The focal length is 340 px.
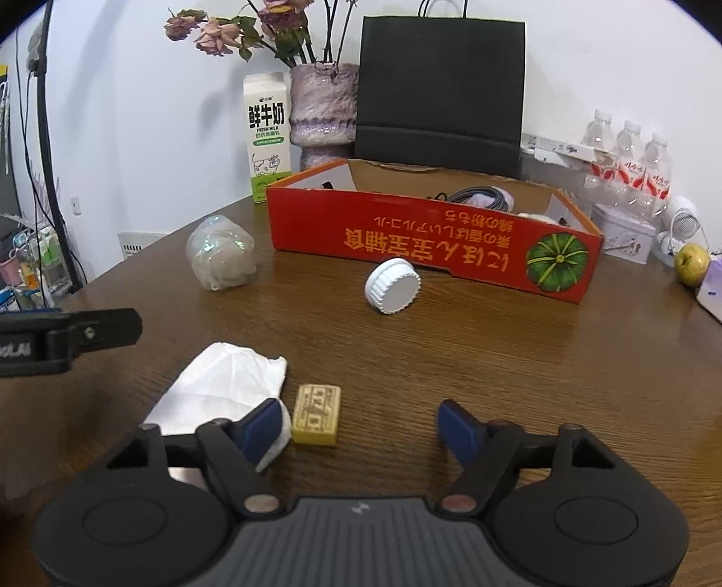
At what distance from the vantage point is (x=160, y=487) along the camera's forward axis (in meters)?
0.05

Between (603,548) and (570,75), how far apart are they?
25.80 inches

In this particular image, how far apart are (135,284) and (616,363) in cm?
45.5

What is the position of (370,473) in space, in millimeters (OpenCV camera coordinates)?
(4, 68, 145)

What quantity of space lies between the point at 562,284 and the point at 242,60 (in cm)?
75.8

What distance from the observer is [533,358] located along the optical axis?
0.21 m

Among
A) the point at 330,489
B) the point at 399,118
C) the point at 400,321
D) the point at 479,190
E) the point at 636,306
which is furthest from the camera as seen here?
the point at 399,118

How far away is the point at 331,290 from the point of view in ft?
0.92

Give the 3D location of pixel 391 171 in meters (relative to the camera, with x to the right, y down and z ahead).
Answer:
(0.045, -0.235, 0.473)

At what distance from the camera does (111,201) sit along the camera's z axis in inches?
35.89

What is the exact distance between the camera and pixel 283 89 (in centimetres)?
43.7

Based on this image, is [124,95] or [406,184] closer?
[406,184]

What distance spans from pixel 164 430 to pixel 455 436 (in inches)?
5.50

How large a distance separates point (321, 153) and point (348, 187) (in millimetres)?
91

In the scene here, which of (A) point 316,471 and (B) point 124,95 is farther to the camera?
(B) point 124,95

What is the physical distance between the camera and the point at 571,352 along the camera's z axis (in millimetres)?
214

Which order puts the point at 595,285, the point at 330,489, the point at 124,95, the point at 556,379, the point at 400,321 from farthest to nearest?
the point at 124,95 > the point at 595,285 > the point at 400,321 > the point at 556,379 > the point at 330,489

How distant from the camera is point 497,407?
0.18m

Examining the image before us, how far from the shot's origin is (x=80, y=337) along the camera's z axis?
0.10 meters

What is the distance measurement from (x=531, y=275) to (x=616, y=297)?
12.5 cm

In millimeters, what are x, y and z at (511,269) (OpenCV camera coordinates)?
(135, -50, 277)

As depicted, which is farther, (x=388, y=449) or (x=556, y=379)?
(x=556, y=379)

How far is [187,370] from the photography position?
0.18m
